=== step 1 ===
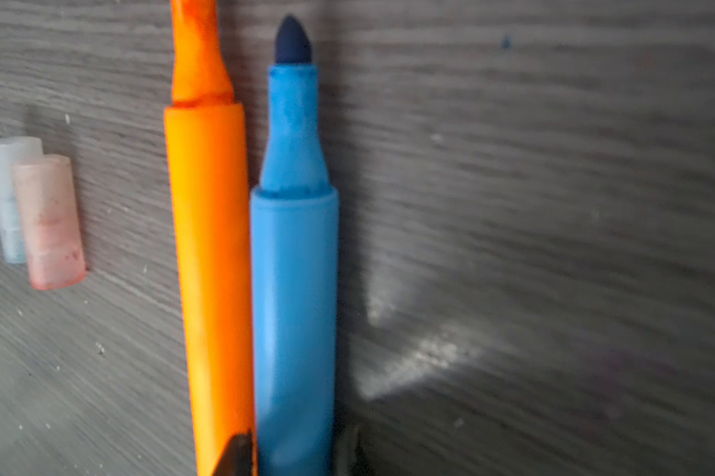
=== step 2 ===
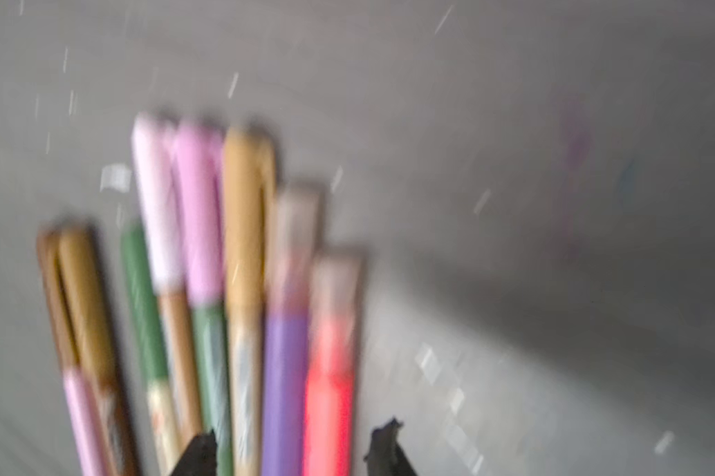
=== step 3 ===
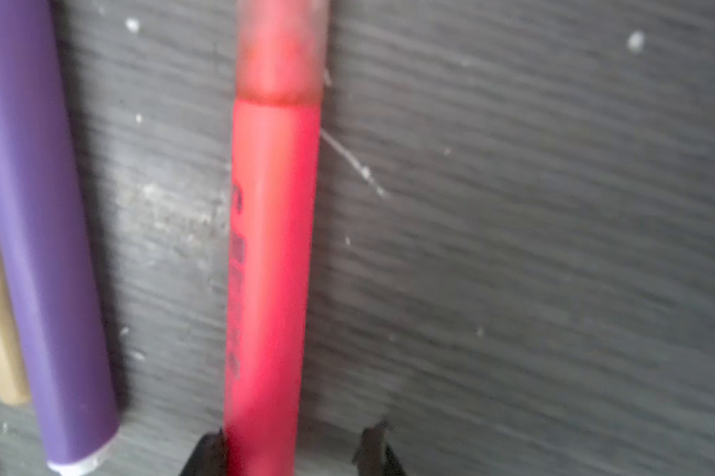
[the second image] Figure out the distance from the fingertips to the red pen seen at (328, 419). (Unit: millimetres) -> 57 mm.
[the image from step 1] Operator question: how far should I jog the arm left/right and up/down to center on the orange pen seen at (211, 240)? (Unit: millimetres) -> Left by 15 mm, up by 40 mm.
